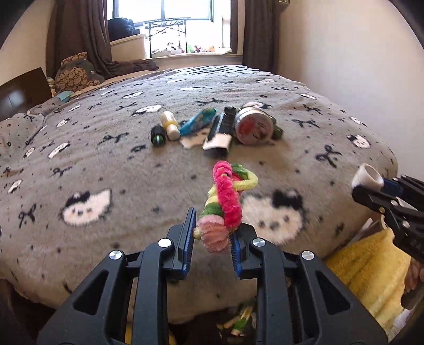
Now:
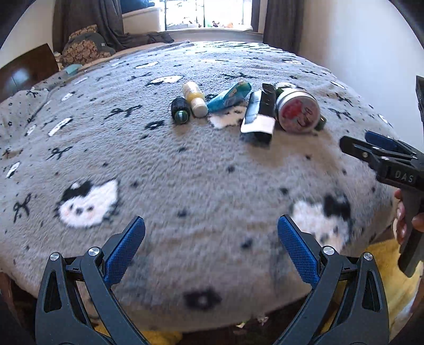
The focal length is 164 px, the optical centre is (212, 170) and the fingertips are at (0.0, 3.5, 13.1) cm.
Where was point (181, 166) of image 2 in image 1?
[156, 178]
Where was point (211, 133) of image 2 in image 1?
[180, 152]
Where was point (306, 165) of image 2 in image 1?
[258, 170]
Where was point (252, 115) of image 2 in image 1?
[213, 134]
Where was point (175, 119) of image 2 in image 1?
[153, 143]
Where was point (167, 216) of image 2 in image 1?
[145, 212]
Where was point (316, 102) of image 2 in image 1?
[269, 117]
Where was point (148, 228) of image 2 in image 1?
[131, 220]
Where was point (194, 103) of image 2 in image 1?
[168, 129]
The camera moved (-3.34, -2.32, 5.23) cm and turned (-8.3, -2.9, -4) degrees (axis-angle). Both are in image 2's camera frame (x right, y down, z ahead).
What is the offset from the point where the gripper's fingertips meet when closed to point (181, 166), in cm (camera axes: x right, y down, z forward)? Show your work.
Same point in image 1: (156, 178)
Lens distortion: too large to triangulate
Depth ≈ 17.3 cm
Right of the camera = (x - centre x) * depth / focal length = (181 - 212) * 17.3 / 164 = -3.3 cm
Down from the camera = (y - centre y) * depth / focal length = (166 - 170) * 17.3 / 164 = -0.4 cm
From the fingertips = (right, down, depth) - fingertips = (-3.3, -0.4, 17.3) - (0.0, 3.5, 13.1) = (-3.3, -3.9, 4.2) cm
Is that point where the fingertips would close? no
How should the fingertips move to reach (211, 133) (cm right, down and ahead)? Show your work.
Same point in image 1: (180, 152)
Lens distortion: small
Without the rotation = (180, 152) rotated by (8.3, 2.9, 4) degrees = (190, 126)
Shift in x = 190 - 211 = -21 px
Pixels from centre = 190 - 212 = -22 px
Depth = (focal length * move right - pixels from centre * move ahead) / shift = (164 * (-3.34) - (-22) * 5.23) / (-21) = (-547.76 - (-115.06)) / (-21) = -432.7 / (-21) = 20.6 cm
Right of the camera ≈ -0.2 cm
Down from the camera ≈ -4.8 cm
From the fingertips = (right, down, depth) - fingertips = (-0.2, -4.8, 20.6) - (0.0, 3.5, 13.1) = (-0.2, -8.3, 7.5) cm
Is that point where the fingertips would close? no
